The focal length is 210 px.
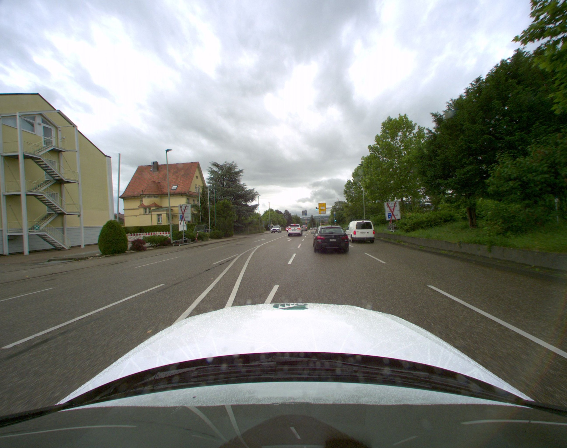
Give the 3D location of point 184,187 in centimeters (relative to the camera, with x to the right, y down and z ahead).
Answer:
(-2188, -730, 4485)

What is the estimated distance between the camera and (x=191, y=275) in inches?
262

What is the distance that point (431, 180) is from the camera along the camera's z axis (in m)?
11.2

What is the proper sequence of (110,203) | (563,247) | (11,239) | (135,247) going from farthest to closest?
(110,203)
(11,239)
(135,247)
(563,247)

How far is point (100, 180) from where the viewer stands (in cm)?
2590

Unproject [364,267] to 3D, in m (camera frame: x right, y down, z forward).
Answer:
(2.62, 1.51, 7.22)

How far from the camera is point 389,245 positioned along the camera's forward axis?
1463cm

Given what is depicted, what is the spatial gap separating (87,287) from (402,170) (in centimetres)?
2178

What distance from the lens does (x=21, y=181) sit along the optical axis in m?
17.2

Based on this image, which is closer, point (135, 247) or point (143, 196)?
point (135, 247)

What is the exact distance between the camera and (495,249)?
7.77 m

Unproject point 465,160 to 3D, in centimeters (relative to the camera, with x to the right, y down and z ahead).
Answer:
(788, -272, 940)

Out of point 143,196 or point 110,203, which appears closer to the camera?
point 110,203

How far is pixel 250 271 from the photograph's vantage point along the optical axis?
23.6ft

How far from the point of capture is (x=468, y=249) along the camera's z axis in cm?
905

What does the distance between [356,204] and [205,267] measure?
28649 mm

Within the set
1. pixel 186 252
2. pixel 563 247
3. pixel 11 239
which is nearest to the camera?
pixel 563 247

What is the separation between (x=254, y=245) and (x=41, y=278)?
1099 cm

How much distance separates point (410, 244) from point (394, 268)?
8.39 m

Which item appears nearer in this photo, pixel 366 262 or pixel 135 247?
pixel 366 262

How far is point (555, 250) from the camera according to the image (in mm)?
5927

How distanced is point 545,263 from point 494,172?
9.86 ft

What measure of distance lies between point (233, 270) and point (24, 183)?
22462 millimetres
